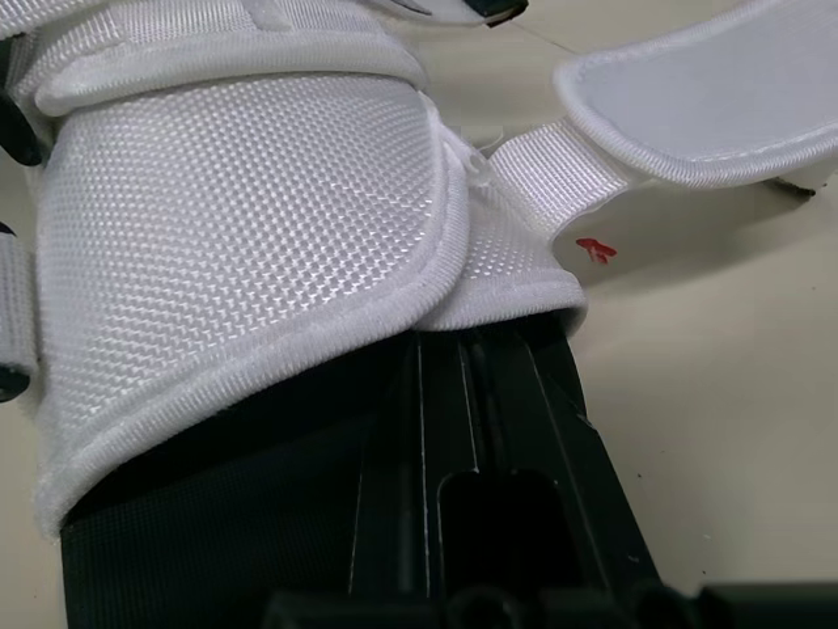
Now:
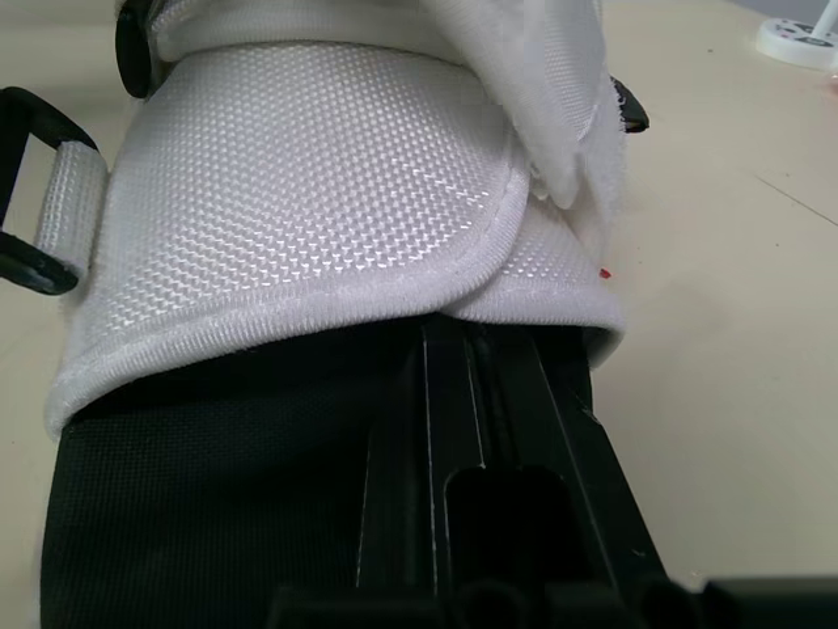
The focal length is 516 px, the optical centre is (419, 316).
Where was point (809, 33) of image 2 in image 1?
out of view
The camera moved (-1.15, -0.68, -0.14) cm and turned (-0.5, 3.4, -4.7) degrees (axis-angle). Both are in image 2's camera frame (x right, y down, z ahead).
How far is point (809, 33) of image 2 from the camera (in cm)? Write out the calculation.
Same point in image 1: out of view, so can't triangulate
Depth ≈ 41.5 cm
